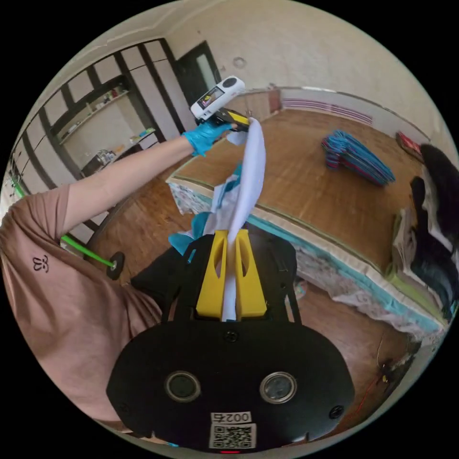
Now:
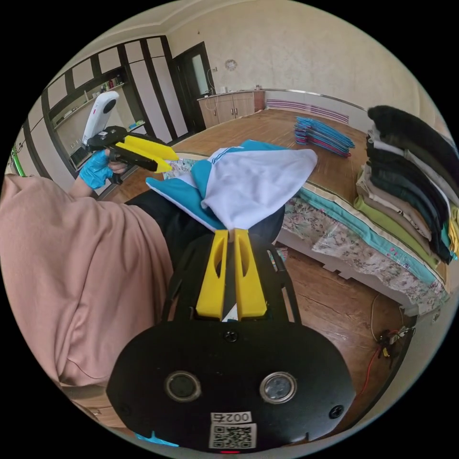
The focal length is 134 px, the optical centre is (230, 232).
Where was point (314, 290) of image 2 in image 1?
[329, 325]
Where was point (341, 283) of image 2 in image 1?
[357, 317]
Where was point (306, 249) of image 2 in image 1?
[327, 289]
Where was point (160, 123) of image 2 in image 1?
[171, 129]
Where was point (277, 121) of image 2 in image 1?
[298, 128]
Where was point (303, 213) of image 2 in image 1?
[330, 273]
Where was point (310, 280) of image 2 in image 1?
[327, 315]
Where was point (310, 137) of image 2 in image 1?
[343, 161]
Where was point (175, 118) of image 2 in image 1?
[186, 122]
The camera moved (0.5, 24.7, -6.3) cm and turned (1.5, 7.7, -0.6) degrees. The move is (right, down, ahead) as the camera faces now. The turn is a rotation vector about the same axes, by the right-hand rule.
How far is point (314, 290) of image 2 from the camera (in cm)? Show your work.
In image 1: (329, 325)
Lens distortion: too large to triangulate
Depth by eye ≈ 73.0 cm
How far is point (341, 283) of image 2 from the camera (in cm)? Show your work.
In image 1: (357, 317)
Lens distortion: too large to triangulate
Depth by eye ≈ 70.1 cm
